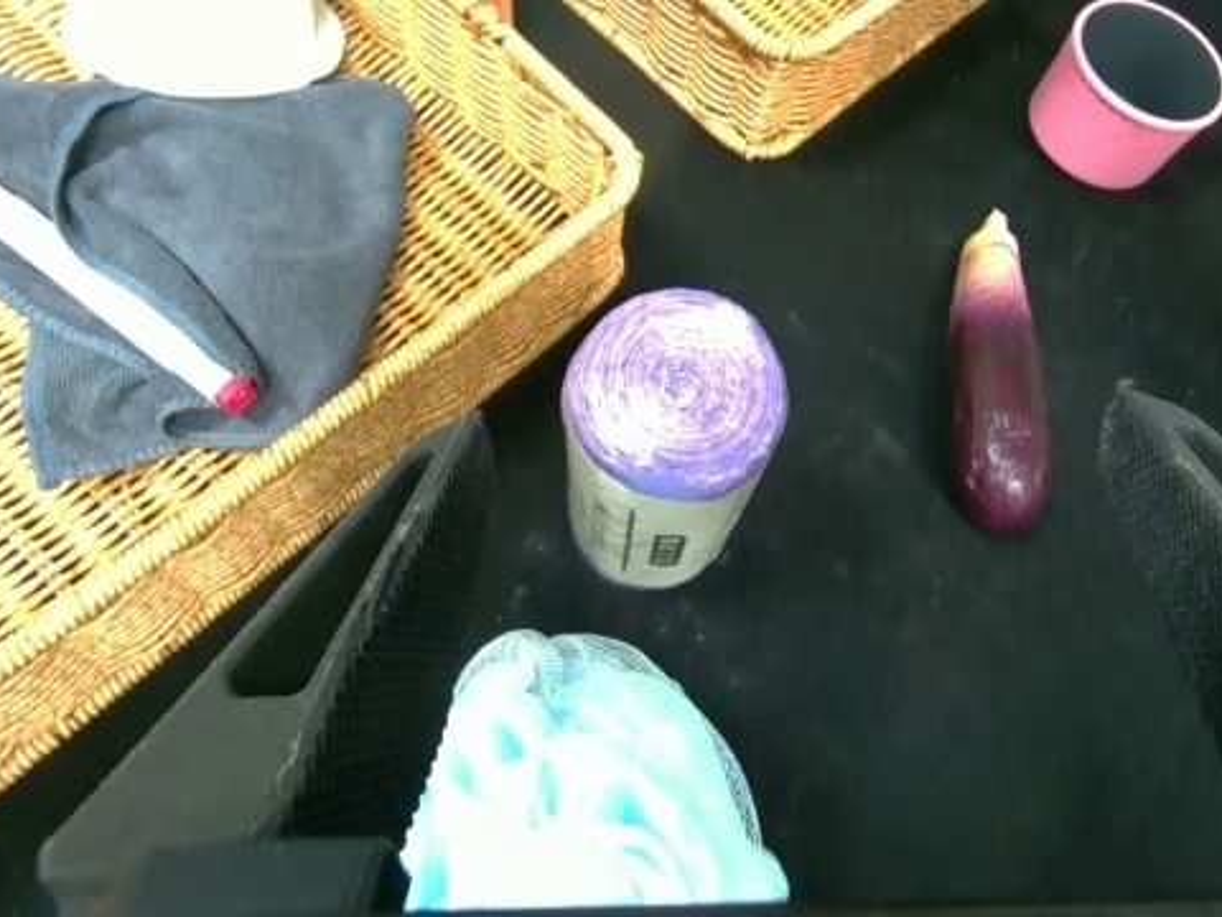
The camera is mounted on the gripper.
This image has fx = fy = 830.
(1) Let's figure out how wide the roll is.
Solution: around 5.9 cm
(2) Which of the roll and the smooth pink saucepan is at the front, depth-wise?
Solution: the roll
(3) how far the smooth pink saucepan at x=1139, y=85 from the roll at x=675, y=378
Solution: around 36.1 cm
